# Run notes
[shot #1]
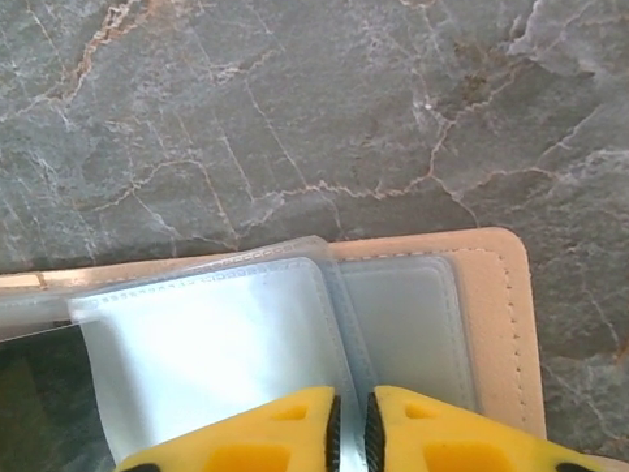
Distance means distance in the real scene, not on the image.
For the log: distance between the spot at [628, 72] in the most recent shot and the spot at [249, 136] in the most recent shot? 6.2 cm
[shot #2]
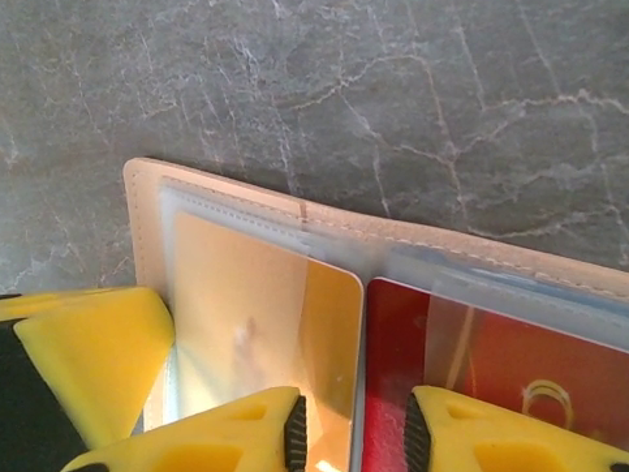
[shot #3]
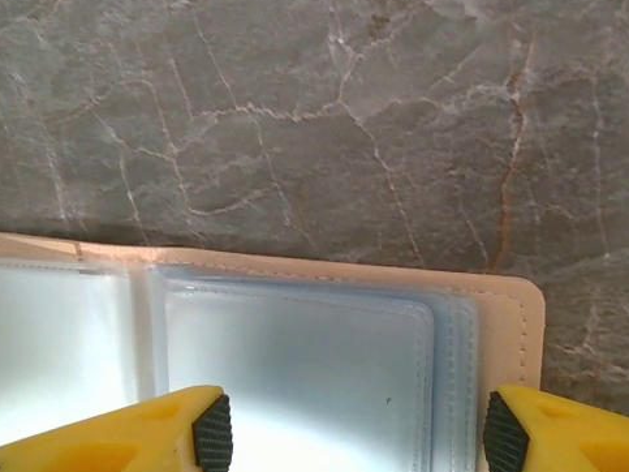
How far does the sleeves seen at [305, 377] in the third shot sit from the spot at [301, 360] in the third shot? 0.4 cm
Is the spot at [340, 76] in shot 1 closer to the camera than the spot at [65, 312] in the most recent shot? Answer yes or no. yes
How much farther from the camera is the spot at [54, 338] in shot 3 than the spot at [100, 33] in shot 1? 3.0 cm
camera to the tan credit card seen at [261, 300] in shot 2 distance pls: 11.5 cm
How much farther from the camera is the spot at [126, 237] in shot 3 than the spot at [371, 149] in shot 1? 3.7 cm
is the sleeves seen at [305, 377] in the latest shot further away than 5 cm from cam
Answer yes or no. yes
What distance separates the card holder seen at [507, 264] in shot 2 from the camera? 8.1 cm
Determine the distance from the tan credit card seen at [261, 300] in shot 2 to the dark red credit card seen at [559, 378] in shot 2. 6.3 cm
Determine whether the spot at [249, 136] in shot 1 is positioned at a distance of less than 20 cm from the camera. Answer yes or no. yes
